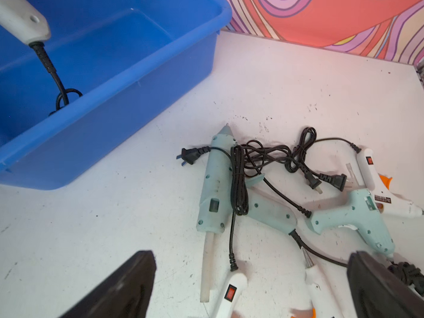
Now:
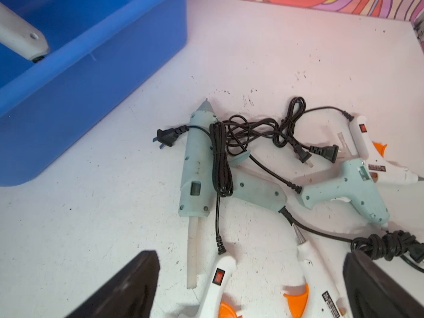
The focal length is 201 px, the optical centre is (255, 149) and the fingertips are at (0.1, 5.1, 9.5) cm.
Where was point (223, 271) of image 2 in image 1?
[235, 288]
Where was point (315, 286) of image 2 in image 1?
[322, 311]
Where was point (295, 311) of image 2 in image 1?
out of view
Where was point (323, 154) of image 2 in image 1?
[332, 182]
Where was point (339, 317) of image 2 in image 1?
out of view
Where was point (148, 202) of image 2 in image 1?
[168, 215]
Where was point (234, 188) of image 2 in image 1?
[249, 208]
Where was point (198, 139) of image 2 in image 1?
[218, 160]
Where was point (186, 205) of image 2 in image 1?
[205, 220]
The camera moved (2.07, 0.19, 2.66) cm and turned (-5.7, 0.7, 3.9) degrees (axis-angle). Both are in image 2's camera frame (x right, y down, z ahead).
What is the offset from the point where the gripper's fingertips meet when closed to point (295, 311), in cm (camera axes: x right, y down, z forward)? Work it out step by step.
Match in image 1: out of view, so can't triangulate
Depth by eye ≈ 25.5 cm
Right of the camera ≈ 5.2 cm
Down from the camera ≈ 19.2 cm
From the fingertips = (right, down, depth) − fingertips = (5.2, 19.2, 25.5) − (0.1, 5.1, 9.5) = (5.1, 14.1, 16.0) cm
Would closing now pinch that exact spot? no
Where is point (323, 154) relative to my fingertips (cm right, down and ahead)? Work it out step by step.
Match in image 1: (332, 182)
Lens distortion: small
Corrected for the turn = (332, 182) rotated by (5.7, -0.7, -3.9) degrees = (330, 157)
Disparity in x = 330 − 323 = 7 px, too small to triangulate
Depth by eye ≈ 33.0 cm
Right of the camera = (x − centre x) × depth ÷ focal length = (323 − 255) × 33.0 ÷ 201 = 11.2 cm
Down from the camera = (y − centre y) × depth ÷ focal length = (154 − 149) × 33.0 ÷ 201 = 0.8 cm
From the fingertips = (right, down, depth) − fingertips = (11.2, 0.8, 33.0) − (0.1, 5.1, 9.5) = (11.1, -4.3, 23.5) cm
Would closing now pinch that exact spot? no
